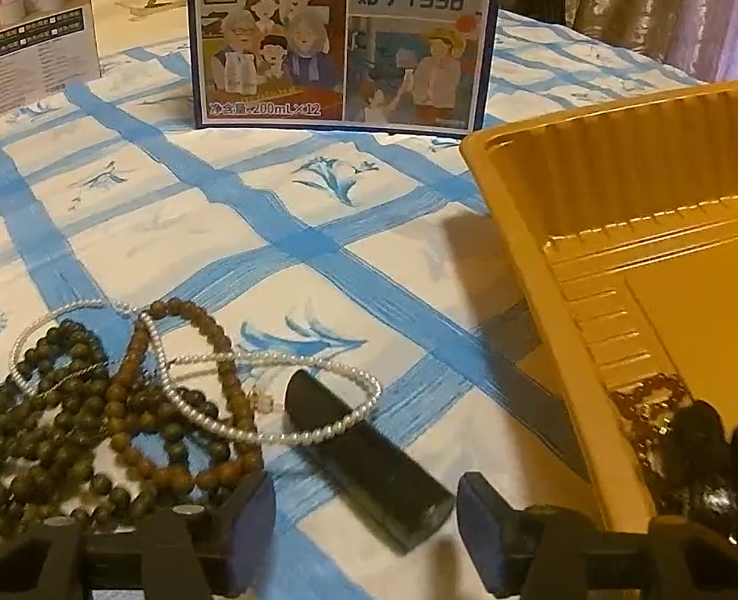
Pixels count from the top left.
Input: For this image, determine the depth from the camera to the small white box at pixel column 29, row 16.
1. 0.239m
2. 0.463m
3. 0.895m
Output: 2.
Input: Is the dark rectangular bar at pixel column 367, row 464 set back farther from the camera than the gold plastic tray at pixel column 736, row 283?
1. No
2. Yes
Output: 1.
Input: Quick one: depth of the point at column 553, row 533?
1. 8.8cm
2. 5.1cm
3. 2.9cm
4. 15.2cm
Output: 1.
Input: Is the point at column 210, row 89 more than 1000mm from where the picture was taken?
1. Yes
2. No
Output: 2.
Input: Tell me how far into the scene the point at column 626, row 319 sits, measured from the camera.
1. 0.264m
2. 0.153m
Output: 1.
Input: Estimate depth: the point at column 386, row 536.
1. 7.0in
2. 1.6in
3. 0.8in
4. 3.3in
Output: 1.
